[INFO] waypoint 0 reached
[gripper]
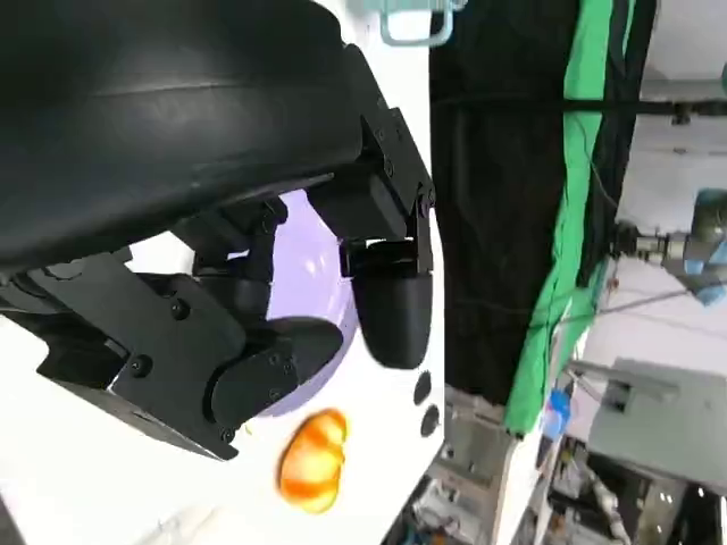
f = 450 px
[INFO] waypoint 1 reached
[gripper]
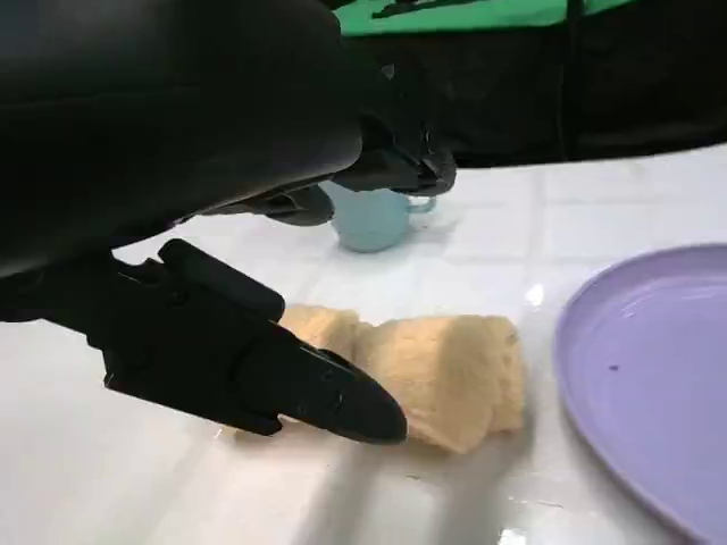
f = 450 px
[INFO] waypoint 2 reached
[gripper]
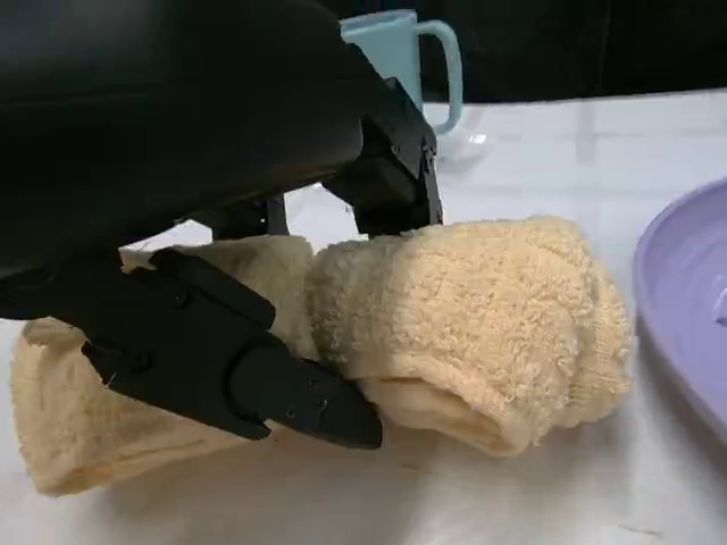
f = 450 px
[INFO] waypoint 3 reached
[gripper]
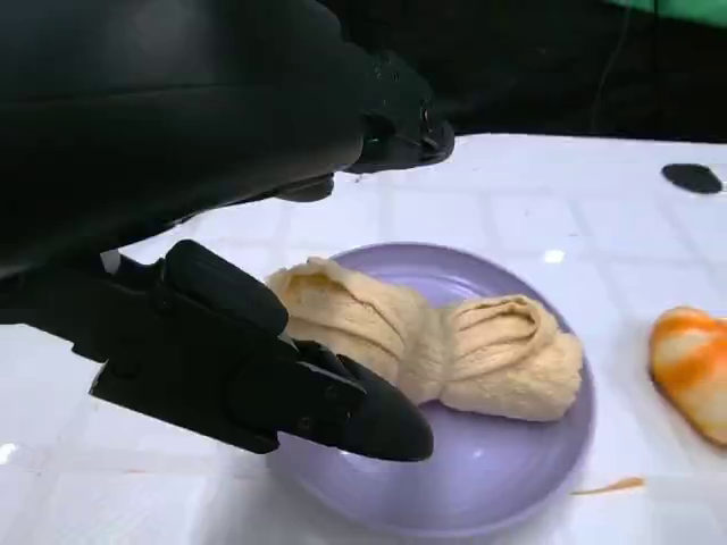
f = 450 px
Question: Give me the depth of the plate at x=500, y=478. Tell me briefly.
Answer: 9.1 in or so.

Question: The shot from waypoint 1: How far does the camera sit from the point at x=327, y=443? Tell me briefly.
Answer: Close to 9.8 in.

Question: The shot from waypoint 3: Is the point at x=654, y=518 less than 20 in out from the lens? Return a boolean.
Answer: True

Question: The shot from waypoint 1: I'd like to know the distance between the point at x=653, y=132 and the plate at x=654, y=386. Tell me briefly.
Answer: About 26.9 in apart.

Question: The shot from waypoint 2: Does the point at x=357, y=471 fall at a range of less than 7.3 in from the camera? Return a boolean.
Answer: True

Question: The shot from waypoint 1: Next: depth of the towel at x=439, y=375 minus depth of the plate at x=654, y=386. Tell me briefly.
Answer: Around -1.3 in, I think.

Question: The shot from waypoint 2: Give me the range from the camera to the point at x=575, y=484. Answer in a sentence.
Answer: Its depth is about 4.9 in.

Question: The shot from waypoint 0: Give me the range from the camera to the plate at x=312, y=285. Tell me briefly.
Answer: Somewhere near 16.7 in.

